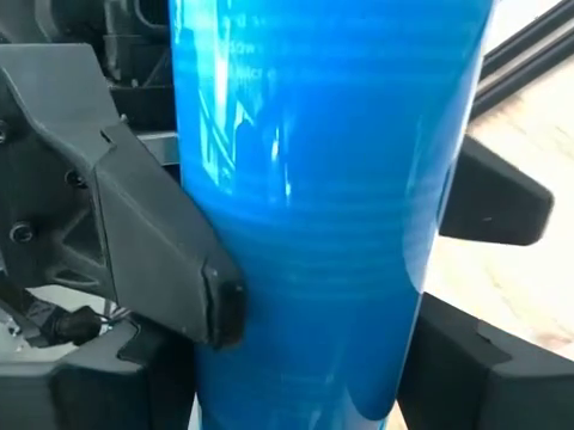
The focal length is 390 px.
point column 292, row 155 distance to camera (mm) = 56
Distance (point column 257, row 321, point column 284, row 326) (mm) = 5
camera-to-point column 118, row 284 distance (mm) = 71
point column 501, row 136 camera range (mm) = 517
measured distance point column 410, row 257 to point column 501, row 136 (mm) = 527
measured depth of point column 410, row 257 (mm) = 67
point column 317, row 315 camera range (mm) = 65
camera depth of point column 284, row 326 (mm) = 66
